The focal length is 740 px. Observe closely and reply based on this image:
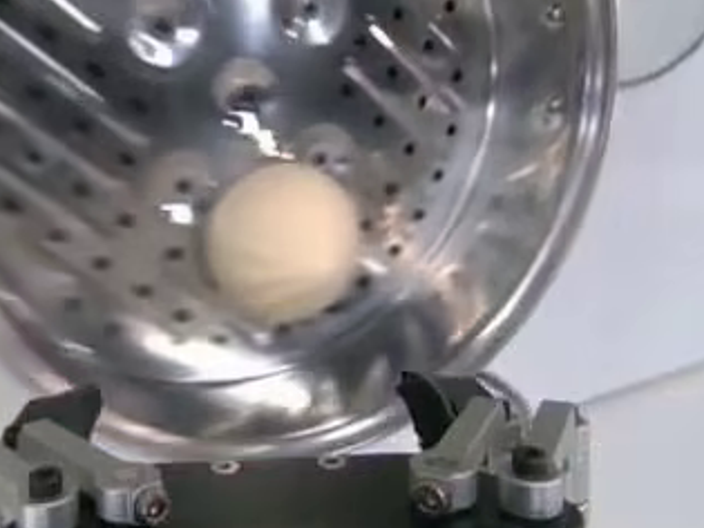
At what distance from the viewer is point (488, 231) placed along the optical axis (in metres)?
0.398

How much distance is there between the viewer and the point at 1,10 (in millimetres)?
272

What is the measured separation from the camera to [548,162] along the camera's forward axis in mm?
378

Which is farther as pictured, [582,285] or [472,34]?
[582,285]

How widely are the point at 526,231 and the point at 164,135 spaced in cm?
18.0

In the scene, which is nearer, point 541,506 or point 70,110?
point 541,506

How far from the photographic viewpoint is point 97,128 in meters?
0.308

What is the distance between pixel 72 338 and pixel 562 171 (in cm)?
24.3

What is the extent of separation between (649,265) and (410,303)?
42.1 centimetres

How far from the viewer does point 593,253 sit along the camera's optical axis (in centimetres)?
70.4

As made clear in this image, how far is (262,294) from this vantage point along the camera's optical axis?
32.8 cm

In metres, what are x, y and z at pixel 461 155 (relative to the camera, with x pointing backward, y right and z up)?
(-0.412, 0.057, 0.059)

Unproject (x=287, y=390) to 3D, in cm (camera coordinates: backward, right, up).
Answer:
(-35.7, -3.2, -6.0)

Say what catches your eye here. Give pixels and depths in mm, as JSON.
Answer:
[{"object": "steamer", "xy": [253, 90], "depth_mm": 339}, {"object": "bun", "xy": [276, 238], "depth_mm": 322}]

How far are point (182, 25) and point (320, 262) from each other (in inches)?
4.79

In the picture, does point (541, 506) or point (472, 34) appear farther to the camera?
point (472, 34)

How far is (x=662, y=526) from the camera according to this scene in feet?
1.942

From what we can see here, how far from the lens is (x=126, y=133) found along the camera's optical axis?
31.5 cm
